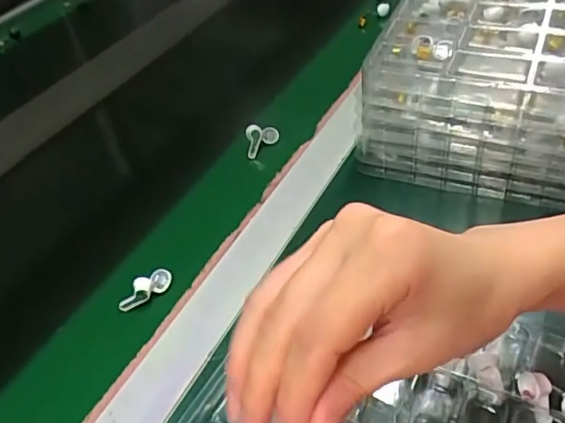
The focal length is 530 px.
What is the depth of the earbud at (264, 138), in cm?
53.9
